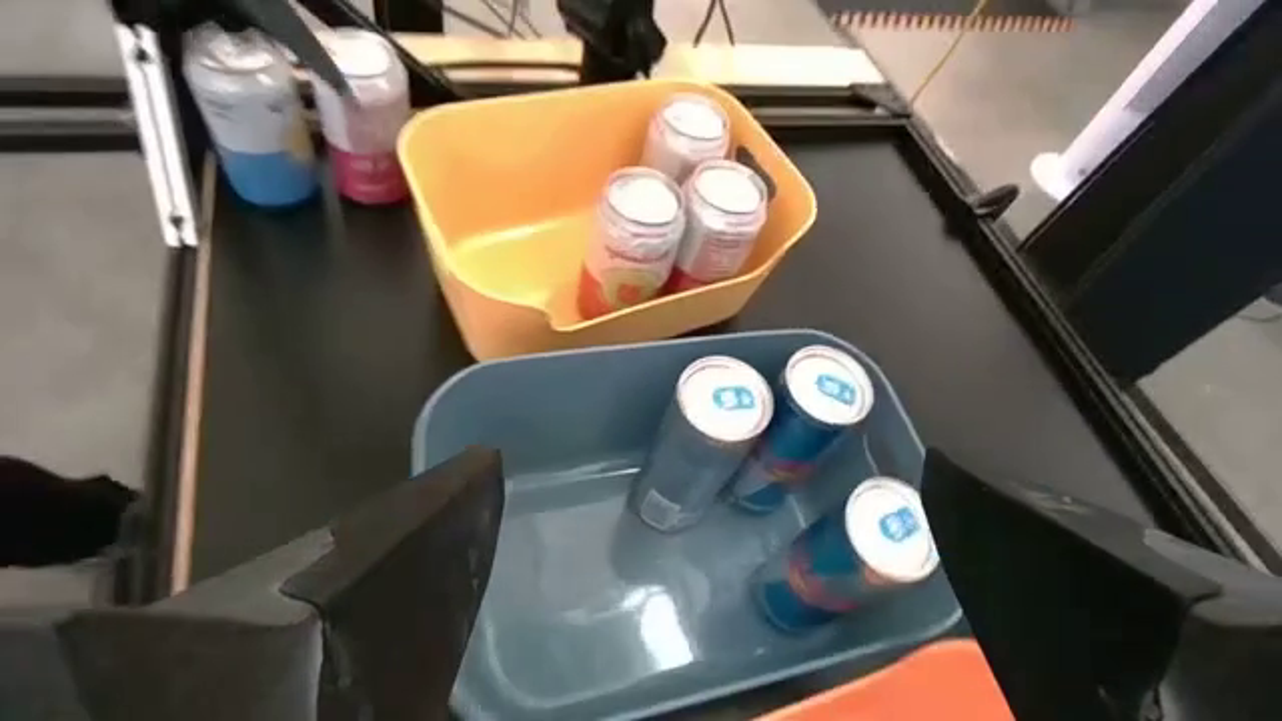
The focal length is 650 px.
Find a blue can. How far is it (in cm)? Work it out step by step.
Location: (862, 553)
Endpoints: (823, 517), (862, 605)
Span in the image = √((862 - 823)² + (605 - 517)²) = 96 px
True span ≈ 4.6 cm
Distance from the camera = focal length × true span / span in the image = 650 × 4.6 / 96 = 31.1 cm
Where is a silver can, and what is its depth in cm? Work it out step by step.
Location: (688, 139)
Endpoints: (652, 120), (724, 156)
Span in the image = √((724 - 652)² + (156 - 120)²) = 80 px
True span ≈ 6.1 cm
Distance from the camera = focal length × true span / span in the image = 650 × 6.1 / 80 = 49.6 cm
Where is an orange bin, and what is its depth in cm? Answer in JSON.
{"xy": [509, 159], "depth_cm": 50.4}
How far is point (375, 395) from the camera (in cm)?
45.5
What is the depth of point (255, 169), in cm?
48.6
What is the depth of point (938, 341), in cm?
60.5
